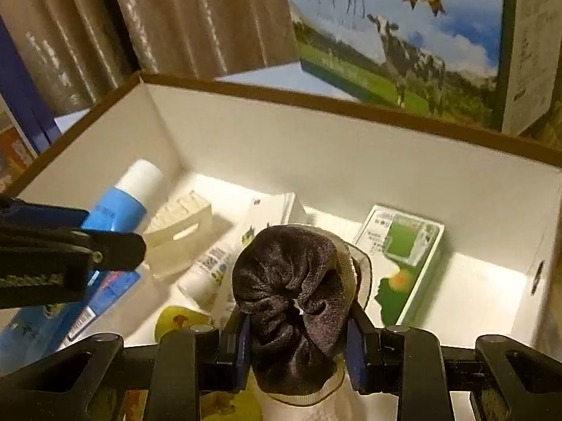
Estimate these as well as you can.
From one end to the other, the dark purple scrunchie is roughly 2.0 inches.
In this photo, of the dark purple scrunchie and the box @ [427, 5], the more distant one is the box.
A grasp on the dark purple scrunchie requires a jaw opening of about 1.1 inches.
